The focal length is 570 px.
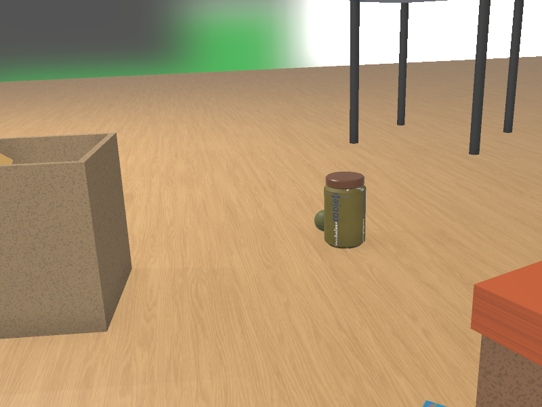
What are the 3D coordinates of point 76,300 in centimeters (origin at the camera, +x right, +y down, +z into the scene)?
(-24.2, 12.1, 70.4)

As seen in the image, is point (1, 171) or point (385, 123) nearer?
point (1, 171)

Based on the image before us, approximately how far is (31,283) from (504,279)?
55.6 centimetres

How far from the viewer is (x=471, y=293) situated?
0.786 metres

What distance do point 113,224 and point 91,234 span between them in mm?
111

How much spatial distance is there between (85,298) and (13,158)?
0.272m

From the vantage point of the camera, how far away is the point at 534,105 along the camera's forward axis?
247.3 cm

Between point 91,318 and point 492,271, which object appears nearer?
point 91,318

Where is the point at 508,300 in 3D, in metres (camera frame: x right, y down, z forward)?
(0.139, 0.056, 0.331)

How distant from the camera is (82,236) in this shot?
681 mm

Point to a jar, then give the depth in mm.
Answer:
[345, 209], 933 mm

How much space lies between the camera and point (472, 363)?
24.61 inches

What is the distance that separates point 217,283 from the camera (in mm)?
846

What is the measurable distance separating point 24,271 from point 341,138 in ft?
4.450

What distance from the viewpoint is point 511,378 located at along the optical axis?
1.169 feet

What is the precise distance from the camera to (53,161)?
0.842 meters

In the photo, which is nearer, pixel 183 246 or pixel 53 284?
pixel 53 284

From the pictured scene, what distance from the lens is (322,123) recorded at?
220.3cm
